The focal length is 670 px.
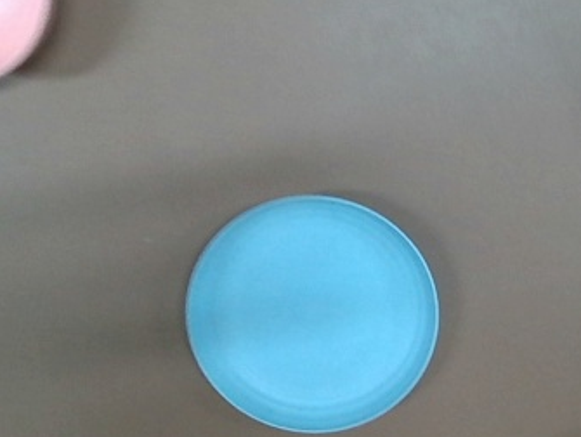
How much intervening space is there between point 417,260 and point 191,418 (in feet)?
0.788

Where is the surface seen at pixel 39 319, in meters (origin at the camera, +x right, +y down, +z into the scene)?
(-0.209, 0.086, 0.578)

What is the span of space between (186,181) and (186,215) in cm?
2.8

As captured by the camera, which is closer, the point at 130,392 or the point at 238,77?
the point at 238,77

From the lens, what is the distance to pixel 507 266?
533 mm

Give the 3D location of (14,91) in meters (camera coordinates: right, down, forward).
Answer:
(-0.208, -0.096, 0.542)

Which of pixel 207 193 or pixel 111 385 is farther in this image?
pixel 111 385

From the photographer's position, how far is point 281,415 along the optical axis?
56.3 centimetres

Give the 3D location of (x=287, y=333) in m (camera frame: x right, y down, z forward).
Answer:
(-0.002, 0.096, 0.557)

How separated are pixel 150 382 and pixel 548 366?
34.2 cm

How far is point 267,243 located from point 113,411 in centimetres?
20.5

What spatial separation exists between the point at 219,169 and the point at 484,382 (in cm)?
28.4

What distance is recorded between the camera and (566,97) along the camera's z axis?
1.653 ft

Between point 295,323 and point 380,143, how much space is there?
163mm

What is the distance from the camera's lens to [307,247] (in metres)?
0.543

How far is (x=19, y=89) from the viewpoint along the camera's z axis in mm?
542

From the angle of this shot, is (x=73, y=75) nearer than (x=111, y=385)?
Yes

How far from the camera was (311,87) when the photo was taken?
521 millimetres

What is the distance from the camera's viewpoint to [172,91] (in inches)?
20.91

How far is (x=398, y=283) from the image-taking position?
54.1 cm

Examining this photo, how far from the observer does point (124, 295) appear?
1.860ft
